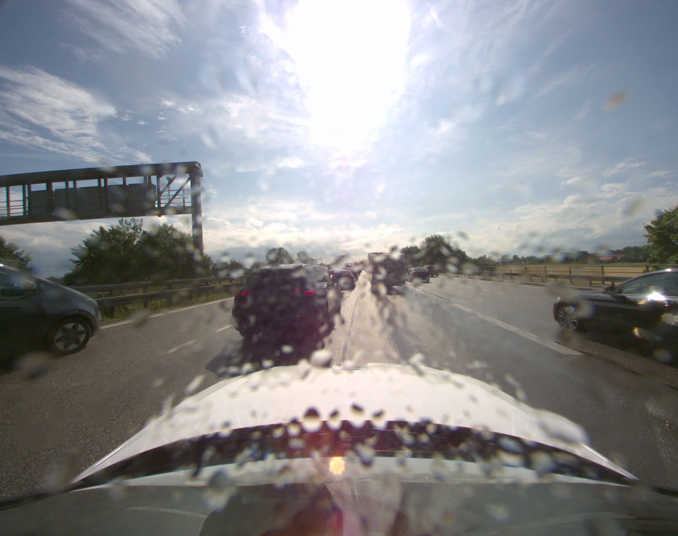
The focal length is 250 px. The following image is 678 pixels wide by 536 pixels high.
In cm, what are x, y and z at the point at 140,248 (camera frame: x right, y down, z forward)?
(-3036, -266, 3782)

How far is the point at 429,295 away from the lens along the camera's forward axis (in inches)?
504

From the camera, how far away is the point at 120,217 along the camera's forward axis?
15.8m

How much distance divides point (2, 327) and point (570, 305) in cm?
1020

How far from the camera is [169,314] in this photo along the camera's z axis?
9193 millimetres

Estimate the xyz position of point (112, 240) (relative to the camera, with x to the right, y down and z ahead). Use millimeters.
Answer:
(-32525, -3537, 35664)

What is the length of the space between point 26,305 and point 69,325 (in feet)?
2.26

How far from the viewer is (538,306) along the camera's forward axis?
8793 millimetres

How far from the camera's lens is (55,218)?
50.6 ft

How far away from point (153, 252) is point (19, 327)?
45031 mm

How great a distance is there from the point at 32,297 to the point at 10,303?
0.84 feet

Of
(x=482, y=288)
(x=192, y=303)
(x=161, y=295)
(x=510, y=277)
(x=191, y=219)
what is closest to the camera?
(x=161, y=295)

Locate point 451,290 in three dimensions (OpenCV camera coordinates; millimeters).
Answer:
(6561, 1417, 15449)

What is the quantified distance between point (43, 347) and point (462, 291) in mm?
15531

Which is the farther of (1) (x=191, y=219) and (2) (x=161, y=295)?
(1) (x=191, y=219)

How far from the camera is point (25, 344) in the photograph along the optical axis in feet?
13.9

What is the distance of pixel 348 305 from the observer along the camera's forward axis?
10498mm

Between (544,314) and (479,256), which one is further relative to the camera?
(479,256)

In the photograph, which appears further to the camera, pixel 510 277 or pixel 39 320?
pixel 510 277

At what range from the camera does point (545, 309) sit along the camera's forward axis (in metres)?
8.16

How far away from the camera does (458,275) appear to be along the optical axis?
3438 centimetres

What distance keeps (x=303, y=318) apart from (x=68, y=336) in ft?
14.6

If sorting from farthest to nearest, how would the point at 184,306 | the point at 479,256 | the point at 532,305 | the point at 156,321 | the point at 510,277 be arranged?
the point at 479,256, the point at 510,277, the point at 184,306, the point at 532,305, the point at 156,321
